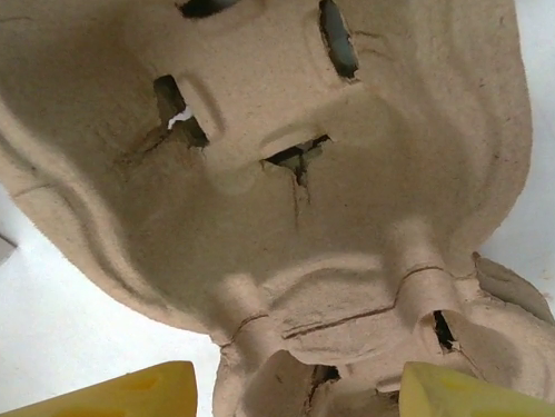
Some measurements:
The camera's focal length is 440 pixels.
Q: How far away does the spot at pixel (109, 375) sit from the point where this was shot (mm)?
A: 230 mm.
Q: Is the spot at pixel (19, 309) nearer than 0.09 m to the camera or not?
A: No.
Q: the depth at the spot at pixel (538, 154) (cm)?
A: 14.9 cm.
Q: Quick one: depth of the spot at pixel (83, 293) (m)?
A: 0.202 m.
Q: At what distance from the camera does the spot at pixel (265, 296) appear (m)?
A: 0.110 m.
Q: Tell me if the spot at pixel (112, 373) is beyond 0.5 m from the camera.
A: No.
